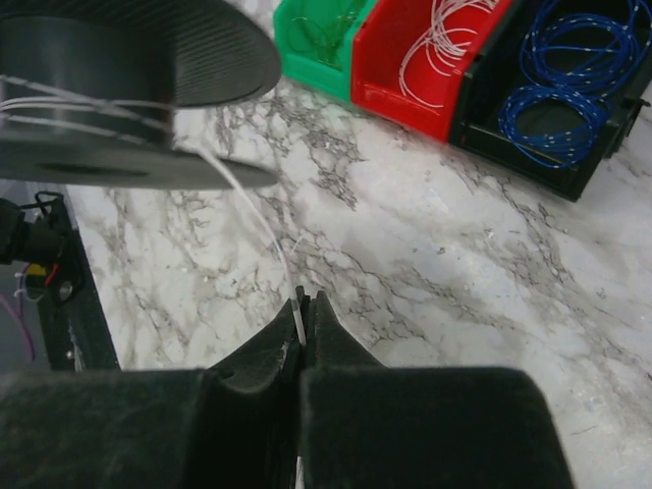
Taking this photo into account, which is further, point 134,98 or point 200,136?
point 200,136

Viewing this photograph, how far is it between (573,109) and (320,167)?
0.835 ft

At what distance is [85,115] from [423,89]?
0.340m

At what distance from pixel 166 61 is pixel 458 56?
32.1 centimetres

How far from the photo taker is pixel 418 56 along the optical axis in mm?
432

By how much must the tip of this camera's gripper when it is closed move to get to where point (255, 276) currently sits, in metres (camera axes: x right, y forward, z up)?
(-0.080, 0.317, -0.014)

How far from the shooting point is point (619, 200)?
32.0 centimetres

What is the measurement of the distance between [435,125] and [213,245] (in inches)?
11.96

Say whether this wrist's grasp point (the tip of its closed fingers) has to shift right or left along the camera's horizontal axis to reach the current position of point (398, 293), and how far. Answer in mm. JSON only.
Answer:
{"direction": "right", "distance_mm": 73}

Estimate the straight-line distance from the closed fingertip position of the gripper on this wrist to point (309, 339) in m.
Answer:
0.053

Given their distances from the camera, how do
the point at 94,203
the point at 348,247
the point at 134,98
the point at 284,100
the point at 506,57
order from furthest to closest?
the point at 94,203
the point at 284,100
the point at 348,247
the point at 506,57
the point at 134,98

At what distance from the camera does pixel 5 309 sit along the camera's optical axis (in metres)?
0.691

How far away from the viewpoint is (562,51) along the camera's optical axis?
363 millimetres

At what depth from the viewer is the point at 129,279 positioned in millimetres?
565

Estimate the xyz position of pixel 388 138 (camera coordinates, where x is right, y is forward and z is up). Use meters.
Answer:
(0.064, 0.431, 0.118)

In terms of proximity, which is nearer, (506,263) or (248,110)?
(506,263)

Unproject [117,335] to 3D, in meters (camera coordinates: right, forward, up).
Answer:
(-0.293, 0.549, -0.122)

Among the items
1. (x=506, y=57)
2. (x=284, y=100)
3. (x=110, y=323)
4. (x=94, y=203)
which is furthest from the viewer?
(x=94, y=203)

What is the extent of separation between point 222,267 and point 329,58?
0.290 meters

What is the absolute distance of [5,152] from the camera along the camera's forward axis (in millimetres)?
157

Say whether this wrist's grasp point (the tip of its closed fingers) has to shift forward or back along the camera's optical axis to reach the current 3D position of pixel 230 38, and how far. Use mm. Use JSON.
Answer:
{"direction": "forward", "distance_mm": 45}

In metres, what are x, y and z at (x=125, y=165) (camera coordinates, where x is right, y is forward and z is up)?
(-0.093, 0.181, 0.037)

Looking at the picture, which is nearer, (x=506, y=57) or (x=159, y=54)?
(x=159, y=54)

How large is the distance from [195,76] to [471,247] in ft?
0.876

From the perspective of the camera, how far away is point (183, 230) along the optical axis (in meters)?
0.540

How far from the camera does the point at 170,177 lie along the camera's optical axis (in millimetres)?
202

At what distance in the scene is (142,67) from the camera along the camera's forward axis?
0.613ft
